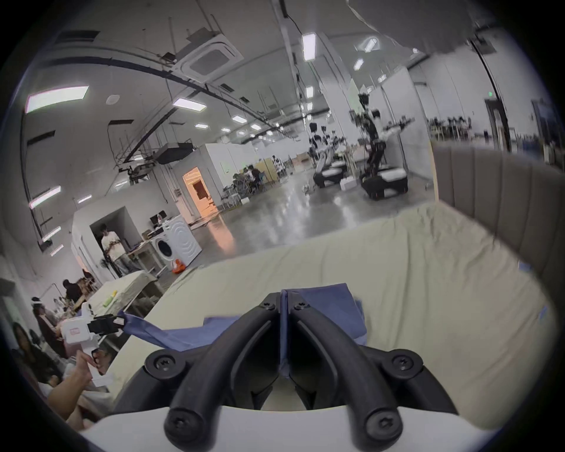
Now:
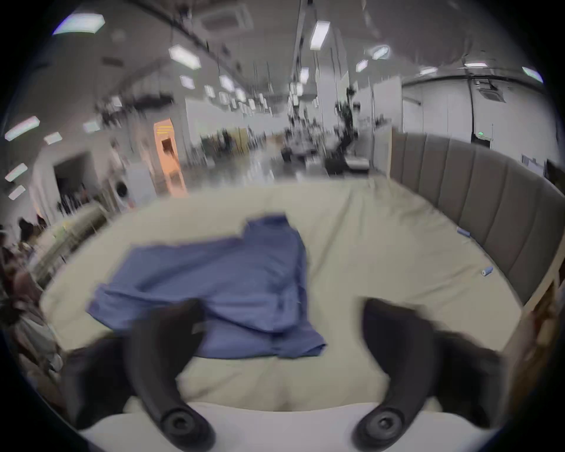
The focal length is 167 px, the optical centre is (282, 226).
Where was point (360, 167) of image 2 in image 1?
[397, 178]
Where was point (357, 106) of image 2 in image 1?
[377, 114]
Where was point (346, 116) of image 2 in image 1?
[369, 128]
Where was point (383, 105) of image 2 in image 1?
[396, 100]
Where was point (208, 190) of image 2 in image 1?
[252, 259]
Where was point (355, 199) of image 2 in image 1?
[415, 254]
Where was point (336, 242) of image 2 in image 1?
[403, 336]
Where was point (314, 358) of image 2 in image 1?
out of view
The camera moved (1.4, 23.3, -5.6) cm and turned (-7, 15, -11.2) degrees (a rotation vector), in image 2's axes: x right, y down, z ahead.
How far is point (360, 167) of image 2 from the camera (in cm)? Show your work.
Match in image 1: (397, 178)
Lens distortion: too large to triangulate
Depth: about 220.9 cm
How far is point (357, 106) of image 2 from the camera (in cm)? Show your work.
Match in image 1: (377, 114)
Lens distortion: too large to triangulate
Depth: about 175.1 cm
